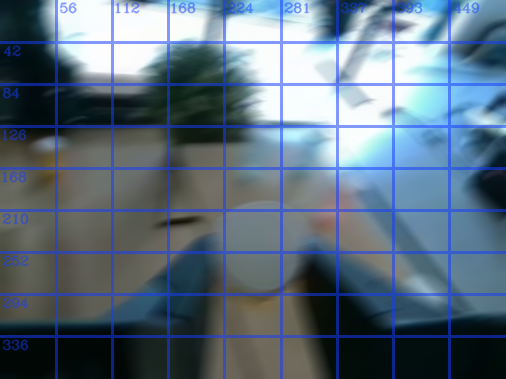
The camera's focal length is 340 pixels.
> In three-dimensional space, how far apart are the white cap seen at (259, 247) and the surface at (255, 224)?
0.3 inches.
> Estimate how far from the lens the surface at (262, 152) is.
17.4 inches.
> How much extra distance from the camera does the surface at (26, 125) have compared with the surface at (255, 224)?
17.5 inches.
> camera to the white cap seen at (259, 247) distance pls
3.7 inches.
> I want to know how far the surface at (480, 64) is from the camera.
189.3 inches.
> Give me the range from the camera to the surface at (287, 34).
144.7 inches.
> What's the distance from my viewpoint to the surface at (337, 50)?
143.6 inches.
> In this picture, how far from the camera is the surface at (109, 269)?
16.5 inches.
